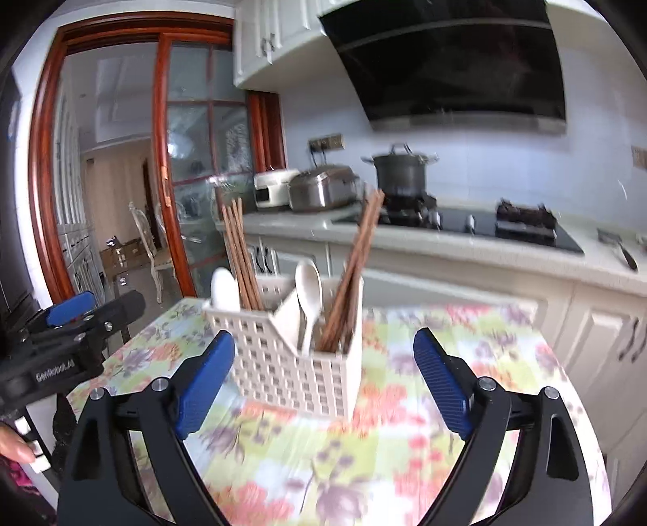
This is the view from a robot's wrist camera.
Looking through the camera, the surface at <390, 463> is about 7.4 in away.
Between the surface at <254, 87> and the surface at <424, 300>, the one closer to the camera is the surface at <424, 300>.
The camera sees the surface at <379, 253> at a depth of 27.6 in.
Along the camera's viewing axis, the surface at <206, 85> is 45.0 in out.
